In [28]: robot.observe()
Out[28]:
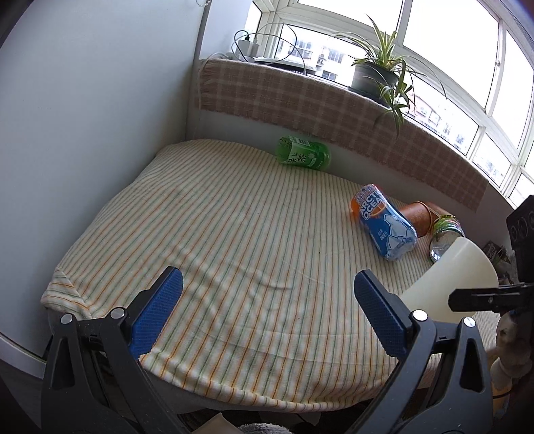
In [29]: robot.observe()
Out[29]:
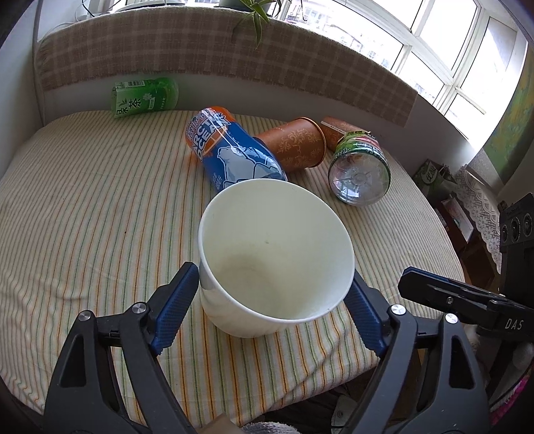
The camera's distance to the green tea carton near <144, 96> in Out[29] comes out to 247 millimetres.
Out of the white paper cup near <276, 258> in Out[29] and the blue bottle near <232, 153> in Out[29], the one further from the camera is the blue bottle.
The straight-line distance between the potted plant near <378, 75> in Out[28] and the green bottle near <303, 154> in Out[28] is 349 millimetres.
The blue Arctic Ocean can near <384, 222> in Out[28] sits 271 millimetres from the camera.
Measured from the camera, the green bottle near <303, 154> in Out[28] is 406 millimetres away.
